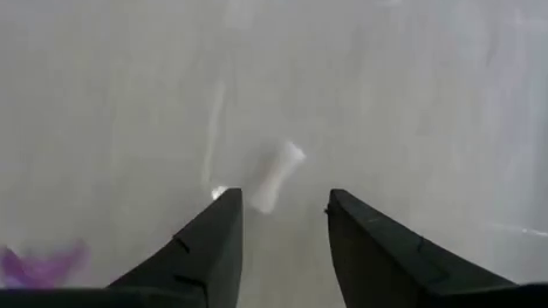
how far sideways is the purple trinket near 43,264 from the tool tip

7.9 cm to the left to line up with the purple trinket near 43,264.

